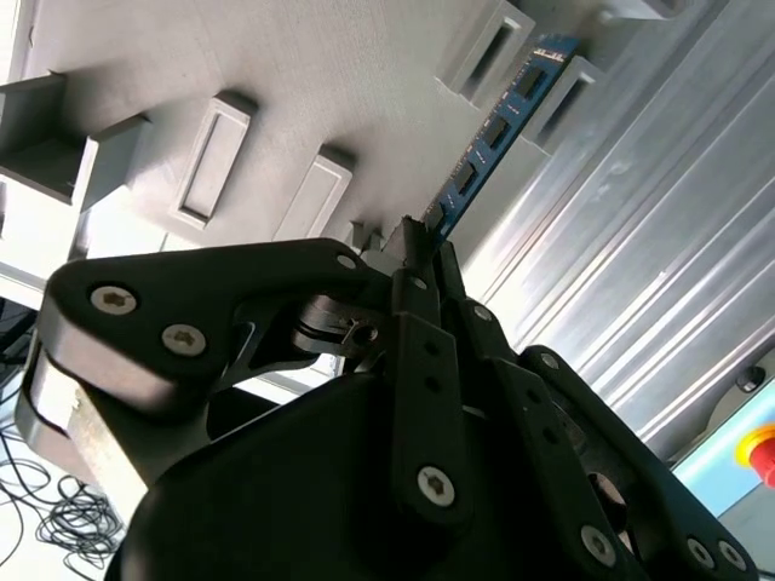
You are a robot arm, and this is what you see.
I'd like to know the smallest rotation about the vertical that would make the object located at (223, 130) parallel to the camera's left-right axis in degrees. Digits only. 60
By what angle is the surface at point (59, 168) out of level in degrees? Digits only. 87
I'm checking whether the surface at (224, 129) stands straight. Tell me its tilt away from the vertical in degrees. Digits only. 85
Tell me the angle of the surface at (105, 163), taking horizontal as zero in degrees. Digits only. 87
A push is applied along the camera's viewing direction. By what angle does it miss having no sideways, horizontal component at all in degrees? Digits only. 32
